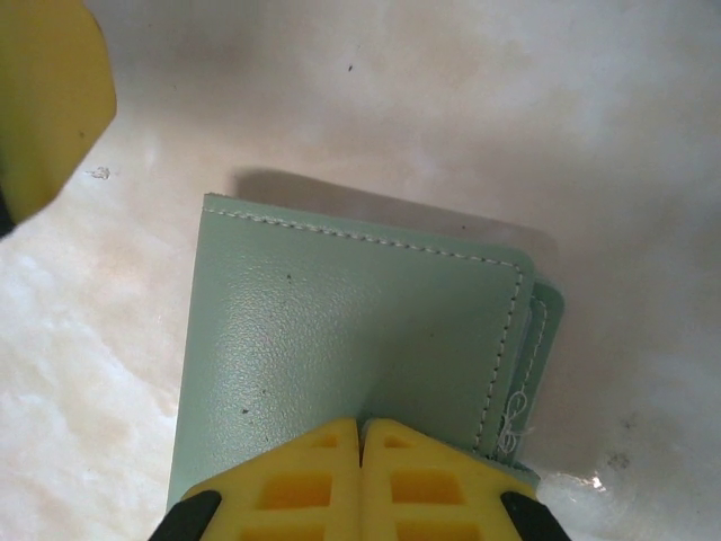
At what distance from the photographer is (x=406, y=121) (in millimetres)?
95

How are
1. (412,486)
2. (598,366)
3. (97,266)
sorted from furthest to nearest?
(97,266) → (598,366) → (412,486)

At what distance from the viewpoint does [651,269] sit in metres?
0.087

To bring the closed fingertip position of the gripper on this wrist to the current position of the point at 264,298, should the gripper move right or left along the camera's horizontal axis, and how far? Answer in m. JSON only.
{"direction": "left", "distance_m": 0.021}

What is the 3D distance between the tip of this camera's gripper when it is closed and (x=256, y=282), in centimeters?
4.1

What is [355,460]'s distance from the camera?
0.239 feet

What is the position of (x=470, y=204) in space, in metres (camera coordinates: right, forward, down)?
(0.023, 0.094, -0.015)

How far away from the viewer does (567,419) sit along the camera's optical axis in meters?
0.096

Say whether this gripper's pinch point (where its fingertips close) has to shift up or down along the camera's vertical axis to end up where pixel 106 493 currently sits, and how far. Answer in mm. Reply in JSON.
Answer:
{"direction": "down", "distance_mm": 32}

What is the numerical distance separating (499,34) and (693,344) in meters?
0.073

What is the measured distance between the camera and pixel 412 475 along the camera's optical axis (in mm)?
71

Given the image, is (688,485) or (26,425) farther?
(26,425)

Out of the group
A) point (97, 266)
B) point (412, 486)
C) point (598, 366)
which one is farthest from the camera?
point (97, 266)

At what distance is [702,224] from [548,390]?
4.4 centimetres

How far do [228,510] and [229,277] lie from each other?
4.8 cm

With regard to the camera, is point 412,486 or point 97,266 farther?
point 97,266

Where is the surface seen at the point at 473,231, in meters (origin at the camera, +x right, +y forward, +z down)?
(0.024, 0.095, -0.009)

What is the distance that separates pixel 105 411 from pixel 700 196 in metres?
0.158

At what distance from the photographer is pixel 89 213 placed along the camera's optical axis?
121 mm

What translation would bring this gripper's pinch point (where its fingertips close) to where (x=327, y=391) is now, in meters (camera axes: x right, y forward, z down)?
(-0.008, 0.000, -0.011)

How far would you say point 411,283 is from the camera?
8.8 centimetres

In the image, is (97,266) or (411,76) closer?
(411,76)

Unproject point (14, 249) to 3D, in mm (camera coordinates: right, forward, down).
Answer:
(-103, 130, -8)

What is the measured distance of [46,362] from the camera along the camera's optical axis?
13.3 cm

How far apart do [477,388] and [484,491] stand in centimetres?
2.7

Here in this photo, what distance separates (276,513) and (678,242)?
8.6cm

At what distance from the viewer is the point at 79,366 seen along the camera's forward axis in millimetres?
130
